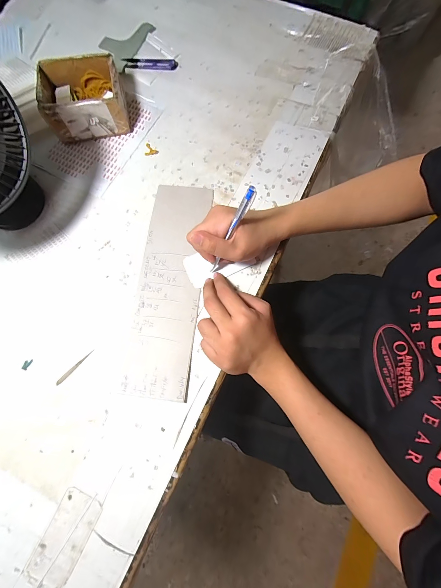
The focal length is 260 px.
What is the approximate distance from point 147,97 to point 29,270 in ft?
1.212

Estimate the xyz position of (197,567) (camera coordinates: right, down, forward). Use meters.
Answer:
(-0.092, 1.092, 1.030)

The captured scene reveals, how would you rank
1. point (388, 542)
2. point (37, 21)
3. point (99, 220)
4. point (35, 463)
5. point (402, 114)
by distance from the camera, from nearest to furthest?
point (388, 542)
point (35, 463)
point (99, 220)
point (37, 21)
point (402, 114)

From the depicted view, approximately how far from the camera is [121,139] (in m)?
0.448

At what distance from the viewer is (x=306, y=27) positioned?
0.497 meters

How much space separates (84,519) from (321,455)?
28.6 centimetres

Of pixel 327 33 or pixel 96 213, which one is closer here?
pixel 96 213

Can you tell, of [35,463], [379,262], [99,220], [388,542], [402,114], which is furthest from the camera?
[402,114]

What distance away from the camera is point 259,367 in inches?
13.60

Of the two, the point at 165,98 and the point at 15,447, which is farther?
the point at 165,98

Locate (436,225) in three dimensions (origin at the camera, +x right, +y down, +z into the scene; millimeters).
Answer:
(231, -73, 275)

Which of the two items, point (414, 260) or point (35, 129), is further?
point (35, 129)

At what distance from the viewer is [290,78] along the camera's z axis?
0.471 m

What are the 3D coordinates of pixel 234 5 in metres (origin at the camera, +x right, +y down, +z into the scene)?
(0.029, -0.600, 0.536)

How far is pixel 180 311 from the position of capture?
0.367 metres

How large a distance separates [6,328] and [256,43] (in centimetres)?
66.1

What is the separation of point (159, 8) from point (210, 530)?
1596 millimetres

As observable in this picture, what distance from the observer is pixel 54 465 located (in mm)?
321

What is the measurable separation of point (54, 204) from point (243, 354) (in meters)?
0.386

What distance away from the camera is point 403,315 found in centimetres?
29.0

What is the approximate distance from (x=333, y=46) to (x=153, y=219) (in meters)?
0.482

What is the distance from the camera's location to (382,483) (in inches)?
10.29

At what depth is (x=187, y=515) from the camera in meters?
1.008
